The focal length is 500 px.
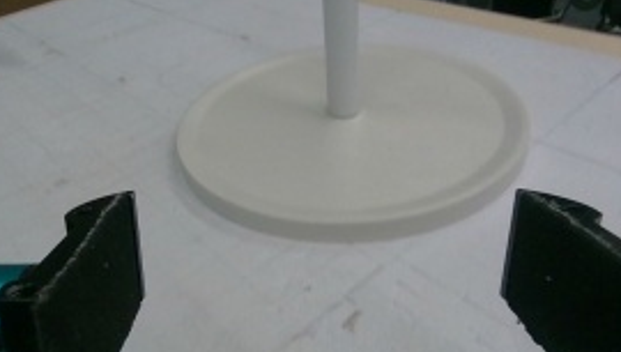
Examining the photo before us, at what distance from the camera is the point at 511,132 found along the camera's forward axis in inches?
11.25

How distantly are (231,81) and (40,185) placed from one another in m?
0.146

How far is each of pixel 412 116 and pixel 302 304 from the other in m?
0.152

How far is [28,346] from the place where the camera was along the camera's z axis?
60mm

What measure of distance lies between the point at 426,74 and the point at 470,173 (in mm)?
111

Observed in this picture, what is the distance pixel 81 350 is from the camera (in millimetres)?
70

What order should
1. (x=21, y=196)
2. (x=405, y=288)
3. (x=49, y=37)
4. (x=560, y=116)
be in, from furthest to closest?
(x=49, y=37) → (x=560, y=116) → (x=21, y=196) → (x=405, y=288)

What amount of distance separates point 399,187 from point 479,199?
3.8 centimetres

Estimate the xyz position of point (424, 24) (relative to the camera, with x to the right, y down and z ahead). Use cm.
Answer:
(9.8, -13.2, 45.3)

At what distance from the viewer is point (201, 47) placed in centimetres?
44.8

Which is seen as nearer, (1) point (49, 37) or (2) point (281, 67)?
(2) point (281, 67)

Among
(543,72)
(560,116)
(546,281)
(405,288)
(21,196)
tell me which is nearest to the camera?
(546,281)

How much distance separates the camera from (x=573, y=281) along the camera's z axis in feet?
0.281

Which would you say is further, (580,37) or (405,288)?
(580,37)

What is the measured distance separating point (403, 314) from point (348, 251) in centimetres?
4.5

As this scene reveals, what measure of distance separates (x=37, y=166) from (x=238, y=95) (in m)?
0.139

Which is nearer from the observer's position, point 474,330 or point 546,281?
point 546,281

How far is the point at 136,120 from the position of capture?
0.344 m

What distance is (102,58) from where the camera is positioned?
17.84 inches

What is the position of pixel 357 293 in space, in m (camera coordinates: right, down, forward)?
(0.019, 0.049, 0.207)

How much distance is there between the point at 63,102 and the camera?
0.383m

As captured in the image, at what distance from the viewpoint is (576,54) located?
38.5 cm

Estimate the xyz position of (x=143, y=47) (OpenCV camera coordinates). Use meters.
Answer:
(-0.157, -0.121, 0.464)
